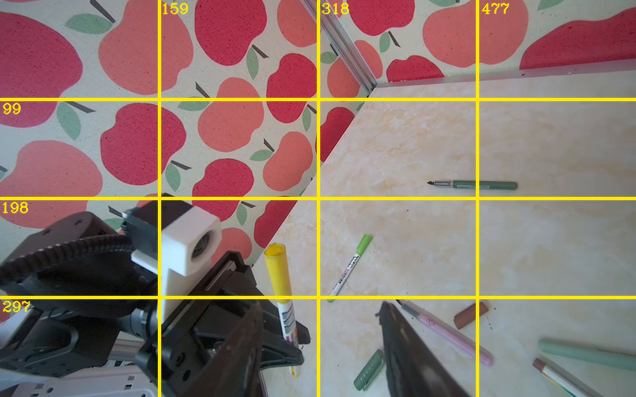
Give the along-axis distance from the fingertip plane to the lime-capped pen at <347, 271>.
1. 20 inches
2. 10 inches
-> 2
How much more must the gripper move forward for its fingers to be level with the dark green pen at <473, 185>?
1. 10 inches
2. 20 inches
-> 1
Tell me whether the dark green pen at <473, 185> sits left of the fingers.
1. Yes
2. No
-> 2
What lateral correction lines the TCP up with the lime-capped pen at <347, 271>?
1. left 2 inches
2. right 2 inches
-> 2
